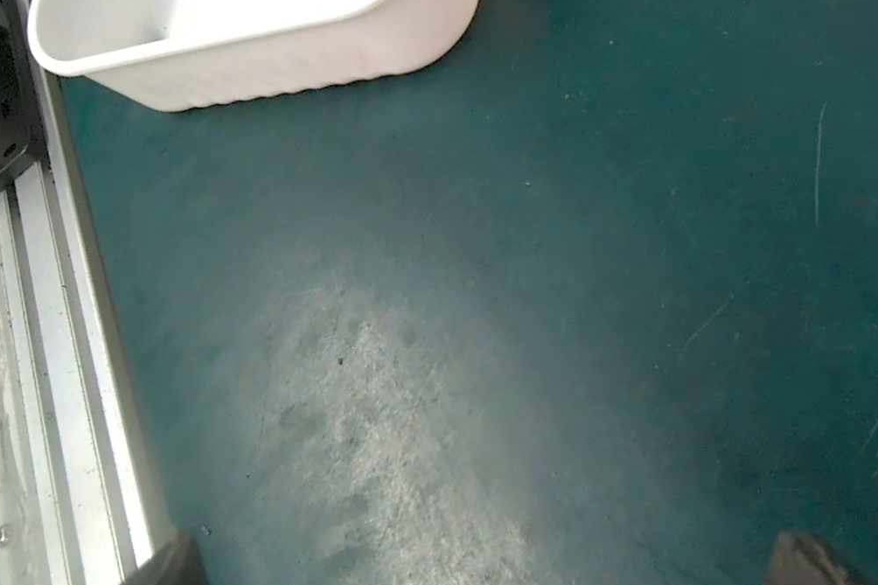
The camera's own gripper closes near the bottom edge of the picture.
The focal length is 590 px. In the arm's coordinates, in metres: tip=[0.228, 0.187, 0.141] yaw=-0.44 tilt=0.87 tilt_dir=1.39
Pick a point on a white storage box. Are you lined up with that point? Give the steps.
White storage box: at (197, 2)
Where the gripper would land if lowered straight down: (588, 530)
Offset right in the picture: about -0.231 m
Offset up in the picture: about 0.287 m
Picture right, in the arm's axes = (cos(yaw), sin(yaw)) = (cos(-0.44), sin(-0.44)) = (0.905, -0.426)
Picture up, in the arm's axes = (-sin(yaw), cos(yaw)) = (0.426, 0.905)
Move = offset right * picture right + offset up * picture up = -0.231 * (0.905, -0.426) + 0.287 * (0.426, 0.905) = (-0.087, 0.358) m
Target = tip + move = (0.228, 0.187) + (-0.087, 0.358) = (0.141, 0.545) m
Length of the move = sqrt((-0.087)^2 + 0.358^2) = 0.368 m
Lined up (within 0.02 m)? 0.368 >= 0.02, so no
